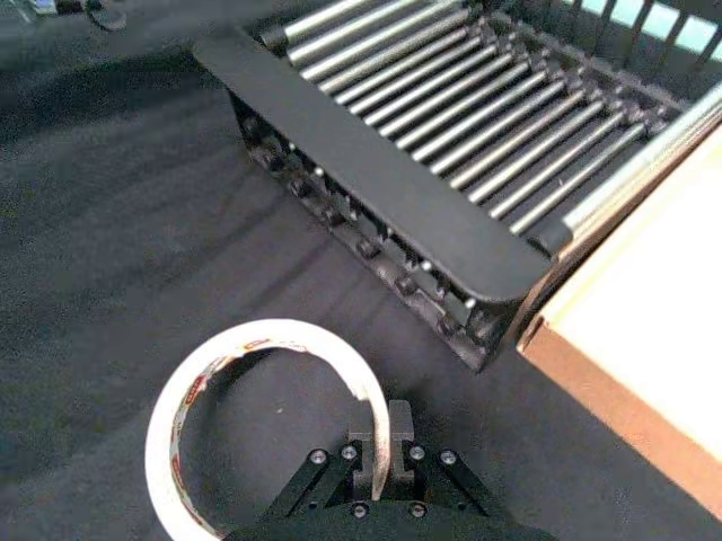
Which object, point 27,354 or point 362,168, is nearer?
point 362,168

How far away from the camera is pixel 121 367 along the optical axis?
0.234 meters

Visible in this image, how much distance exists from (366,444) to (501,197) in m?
0.183

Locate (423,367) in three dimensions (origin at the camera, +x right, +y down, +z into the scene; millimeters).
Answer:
(30, 46, 227)

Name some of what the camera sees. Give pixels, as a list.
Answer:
- white tape (214, 382)

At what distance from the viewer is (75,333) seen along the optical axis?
0.246 metres

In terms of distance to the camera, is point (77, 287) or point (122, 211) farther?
point (122, 211)

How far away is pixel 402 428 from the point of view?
166 millimetres

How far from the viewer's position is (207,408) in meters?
0.220

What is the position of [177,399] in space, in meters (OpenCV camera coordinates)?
(-0.075, 0.049, 0.177)

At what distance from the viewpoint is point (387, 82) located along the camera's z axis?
342 mm

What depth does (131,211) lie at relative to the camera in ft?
0.966

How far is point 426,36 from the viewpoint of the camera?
13.52 inches

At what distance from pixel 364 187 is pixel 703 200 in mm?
236

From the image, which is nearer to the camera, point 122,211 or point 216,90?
point 122,211

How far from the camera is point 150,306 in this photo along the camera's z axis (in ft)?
0.832

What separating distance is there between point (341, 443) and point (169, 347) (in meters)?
0.107

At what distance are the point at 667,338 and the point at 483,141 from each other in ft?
0.525
